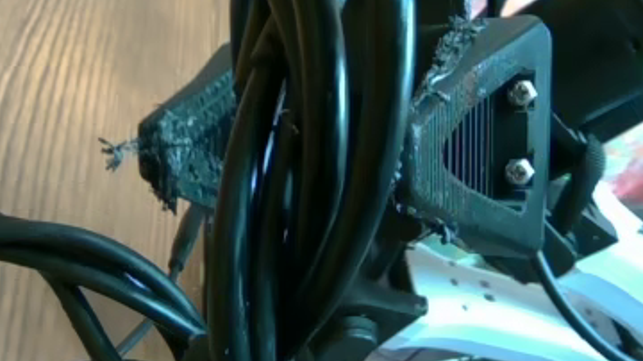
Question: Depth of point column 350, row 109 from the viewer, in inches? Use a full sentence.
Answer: Point column 350, row 109 sits 3.2 inches from the camera.

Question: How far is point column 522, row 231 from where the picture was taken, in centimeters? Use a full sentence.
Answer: The distance from the camera to point column 522, row 231 is 15.7 centimeters.

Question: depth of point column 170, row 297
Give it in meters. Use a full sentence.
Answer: Point column 170, row 297 lies at roughly 0.116 meters from the camera.

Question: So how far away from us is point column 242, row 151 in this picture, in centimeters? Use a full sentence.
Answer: Point column 242, row 151 sits 8.4 centimeters from the camera.

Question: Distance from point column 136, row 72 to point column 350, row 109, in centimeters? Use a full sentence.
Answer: The estimated distance from point column 136, row 72 to point column 350, row 109 is 51.4 centimeters.

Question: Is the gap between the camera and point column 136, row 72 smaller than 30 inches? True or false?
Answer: True.

